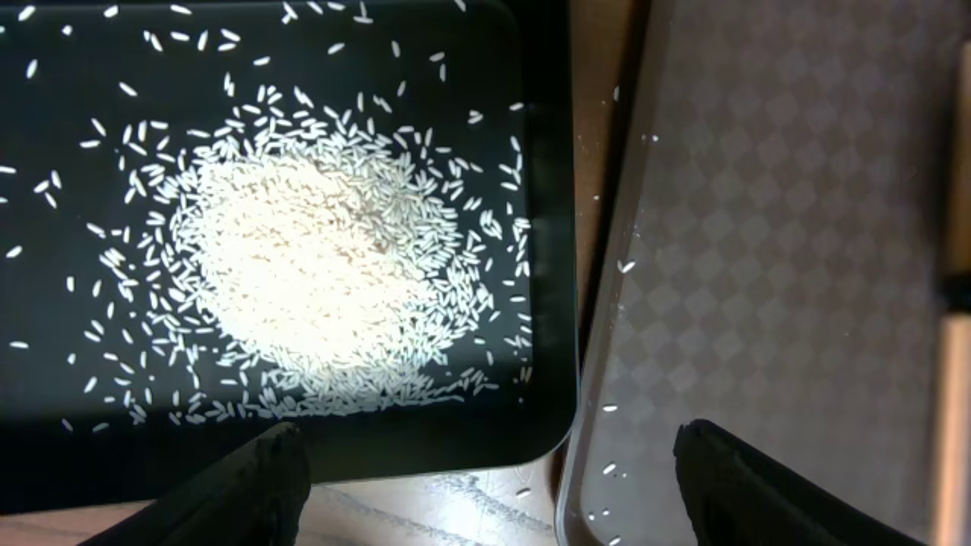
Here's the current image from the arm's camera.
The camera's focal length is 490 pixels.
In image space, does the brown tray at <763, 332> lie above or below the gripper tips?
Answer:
In the frame, the brown tray at <763, 332> is above the gripper tips.
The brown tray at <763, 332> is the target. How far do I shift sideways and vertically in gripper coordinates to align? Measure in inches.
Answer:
It's 5.0 inches to the right and 2.0 inches down in the gripper's frame.
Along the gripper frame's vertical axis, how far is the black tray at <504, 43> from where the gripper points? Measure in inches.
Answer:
You'd move 2.7 inches up.
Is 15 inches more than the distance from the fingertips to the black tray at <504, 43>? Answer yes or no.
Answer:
Yes
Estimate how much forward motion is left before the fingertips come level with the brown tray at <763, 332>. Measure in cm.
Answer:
12.0 centimeters forward.
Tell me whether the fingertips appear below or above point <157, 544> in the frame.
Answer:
In the frame, the fingertips are above point <157, 544>.
